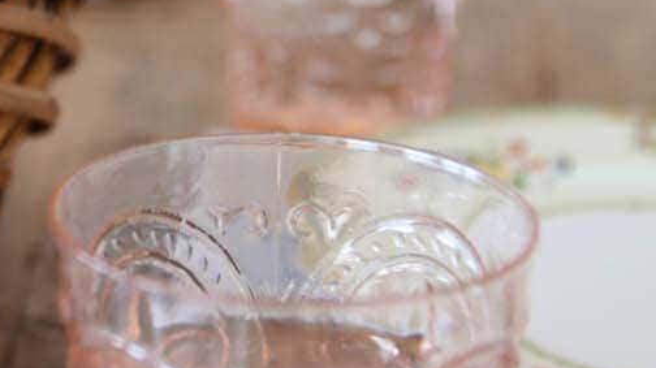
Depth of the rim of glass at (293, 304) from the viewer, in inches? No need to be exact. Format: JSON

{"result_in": 19}

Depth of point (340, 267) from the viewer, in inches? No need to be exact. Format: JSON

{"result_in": 22}

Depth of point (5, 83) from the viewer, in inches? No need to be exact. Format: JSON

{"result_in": 25}

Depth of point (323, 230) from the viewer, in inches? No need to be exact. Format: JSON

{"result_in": 22}

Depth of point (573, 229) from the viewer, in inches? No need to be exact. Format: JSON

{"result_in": 29}

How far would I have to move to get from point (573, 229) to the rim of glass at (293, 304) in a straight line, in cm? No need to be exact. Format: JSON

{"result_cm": 26}

